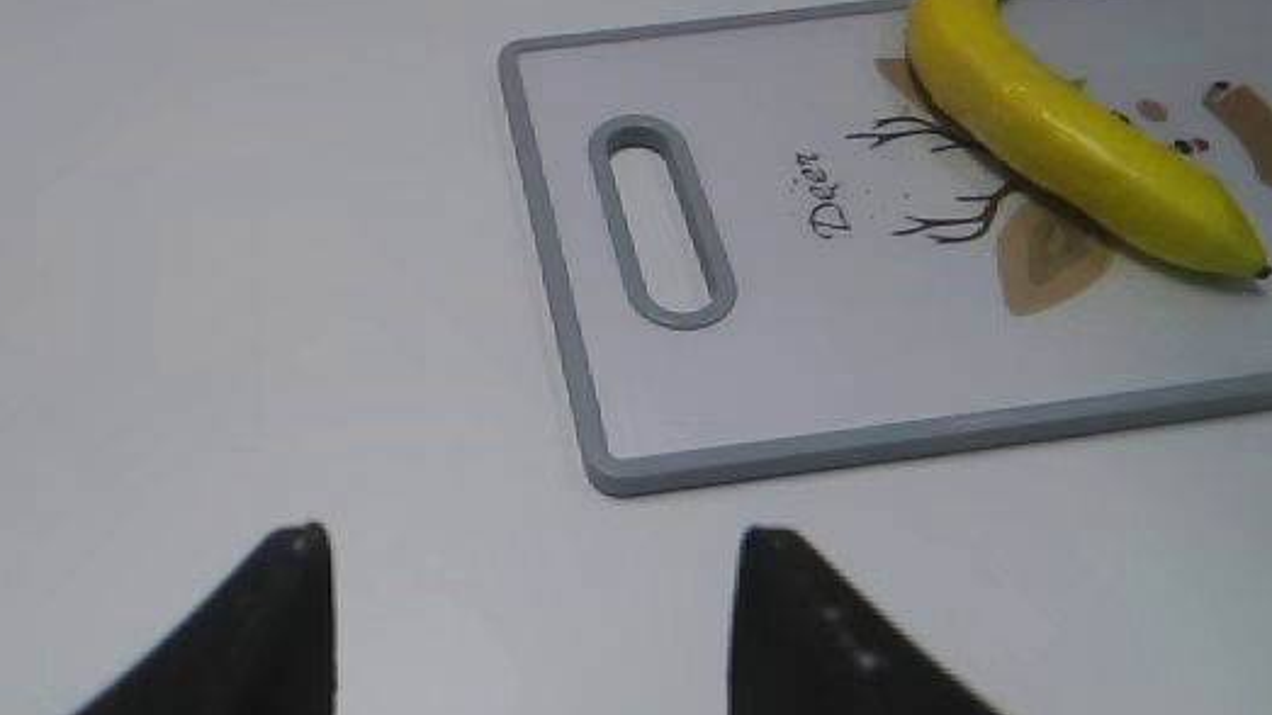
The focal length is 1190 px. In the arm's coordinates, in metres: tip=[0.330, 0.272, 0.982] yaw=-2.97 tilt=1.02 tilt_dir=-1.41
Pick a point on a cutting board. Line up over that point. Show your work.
Cutting board: pixel (888, 310)
Spot straight below the gripper: below the picture
Error right in the picture ≈ 0.136 m
Error up in the picture ≈ 0.211 m
Picture right, in the arm's axes = (cos(yaw), sin(yaw)) = (cos(-2.97), sin(-2.97)) = (-0.985, -0.171)
Picture up, in the arm's axes = (-sin(yaw), cos(yaw)) = (0.171, -0.985)
Move = error right * picture right + error up * picture up = 0.136 * (-0.985, -0.171) + 0.211 * (0.171, -0.985) = (-0.098, -0.231) m
Goal = tip + move = (0.330, 0.272) + (-0.098, -0.231) = (0.232, 0.041) m
Length of the move = sqrt((-0.098)^2 + (-0.231)^2) = 0.251 m
Lined up before moving (within 0.02 m)? 0.251 >= 0.02, so no
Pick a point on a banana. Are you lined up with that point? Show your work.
Banana: pixel (1149, 195)
Spot straight below the gripper: below the picture
Error right in the picture ≈ 0.221 m
Error up in the picture ≈ 0.236 m
Picture right, in the arm's axes = (cos(yaw), sin(yaw)) = (cos(-2.97), sin(-2.97)) = (-0.985, -0.171)
Picture up, in the arm's axes = (-sin(yaw), cos(yaw)) = (0.171, -0.985)
Move = error right * picture right + error up * picture up = 0.221 * (-0.985, -0.171) + 0.236 * (0.171, -0.985) = (-0.177, -0.270) m
Goal = tip + move = (0.330, 0.272) + (-0.177, -0.270) = (0.153, 0.002) m
Length of the move = sqrt((-0.177)^2 + (-0.270)^2) = 0.323 m
Lined up (within 0.02 m)? 0.323 >= 0.02, so no
